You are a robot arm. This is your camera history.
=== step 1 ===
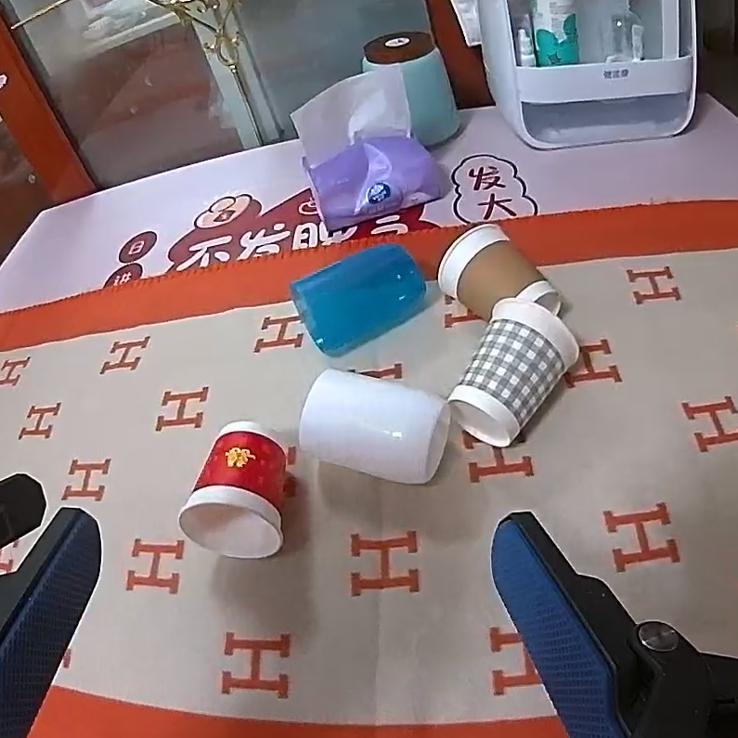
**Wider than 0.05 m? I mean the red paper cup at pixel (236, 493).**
Yes.

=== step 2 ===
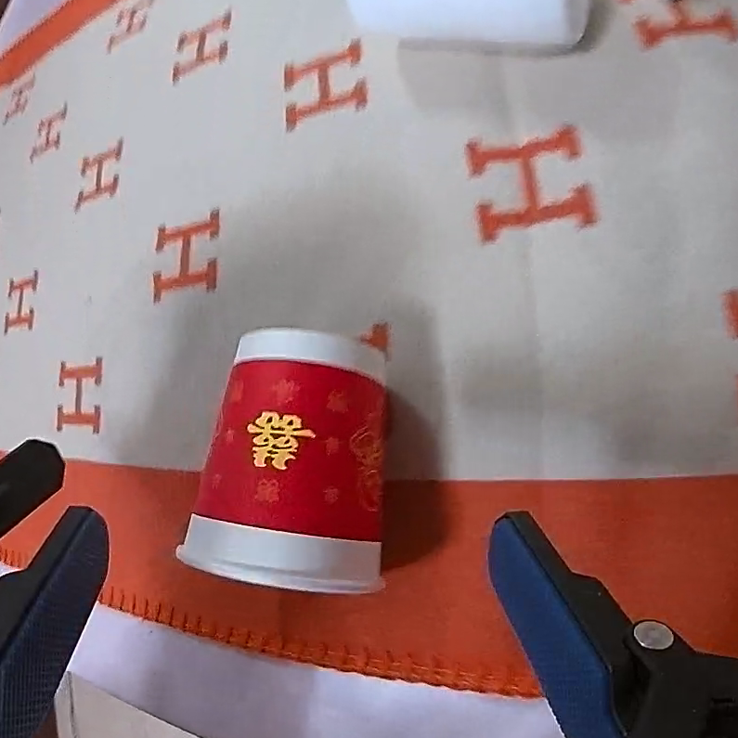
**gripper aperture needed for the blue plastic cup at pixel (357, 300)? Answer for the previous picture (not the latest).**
roughly 0.074 m

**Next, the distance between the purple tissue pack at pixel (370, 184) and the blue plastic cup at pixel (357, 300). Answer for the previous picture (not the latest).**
Somewhere around 0.188 m.

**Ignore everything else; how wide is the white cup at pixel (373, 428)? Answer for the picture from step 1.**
0.068 m, roughly.

